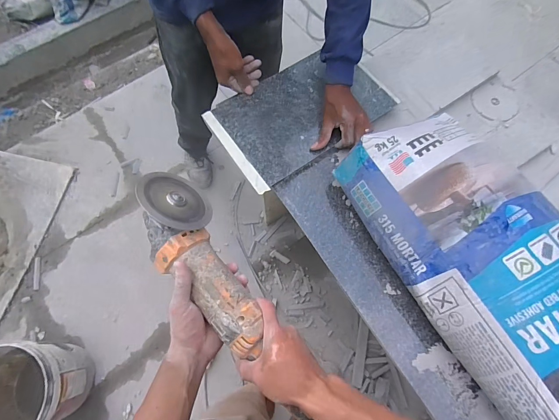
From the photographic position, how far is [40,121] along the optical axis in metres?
1.504

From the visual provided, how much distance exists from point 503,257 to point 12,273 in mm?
1602

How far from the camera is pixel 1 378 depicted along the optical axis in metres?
1.047

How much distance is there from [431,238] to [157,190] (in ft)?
1.345

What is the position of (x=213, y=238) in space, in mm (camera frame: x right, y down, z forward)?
(-276, 121, 1366)

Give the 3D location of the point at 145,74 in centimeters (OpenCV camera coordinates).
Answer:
(-66.1, -67.0, 160.3)

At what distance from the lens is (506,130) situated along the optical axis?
71.5cm

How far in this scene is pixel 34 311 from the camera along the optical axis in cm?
126.1

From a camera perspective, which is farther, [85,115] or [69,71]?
[69,71]

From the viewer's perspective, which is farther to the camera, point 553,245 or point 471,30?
point 471,30

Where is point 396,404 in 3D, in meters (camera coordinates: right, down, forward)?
(0.416, 0.693, 1.157)

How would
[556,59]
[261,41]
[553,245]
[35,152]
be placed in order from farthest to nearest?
[556,59], [35,152], [261,41], [553,245]

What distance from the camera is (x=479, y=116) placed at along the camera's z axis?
737mm

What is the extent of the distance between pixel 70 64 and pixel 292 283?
5.477 ft

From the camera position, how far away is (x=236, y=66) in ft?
2.088

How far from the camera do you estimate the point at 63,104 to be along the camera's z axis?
1.544m

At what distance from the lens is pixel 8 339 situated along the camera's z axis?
3.988 ft

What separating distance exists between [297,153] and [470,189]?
30.7 cm

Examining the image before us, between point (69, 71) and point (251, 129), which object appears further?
point (69, 71)

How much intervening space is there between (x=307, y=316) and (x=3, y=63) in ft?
5.995

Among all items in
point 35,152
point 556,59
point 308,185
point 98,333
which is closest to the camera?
point 308,185

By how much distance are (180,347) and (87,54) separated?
197.0 cm

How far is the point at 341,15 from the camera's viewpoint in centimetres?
57.3
